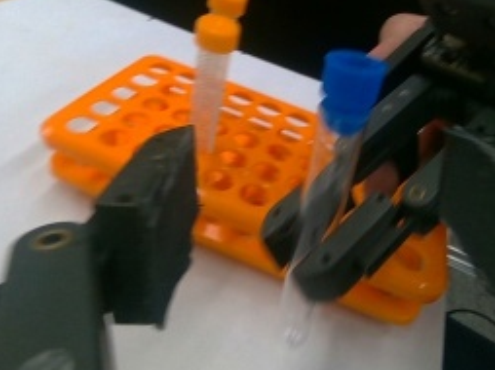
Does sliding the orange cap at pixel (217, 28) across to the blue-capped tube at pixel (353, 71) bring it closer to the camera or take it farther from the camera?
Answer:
closer
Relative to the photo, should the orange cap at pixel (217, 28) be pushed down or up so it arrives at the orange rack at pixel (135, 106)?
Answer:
down
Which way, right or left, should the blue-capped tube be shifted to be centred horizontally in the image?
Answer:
left
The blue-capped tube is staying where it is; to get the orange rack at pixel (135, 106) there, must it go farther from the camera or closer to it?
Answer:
closer
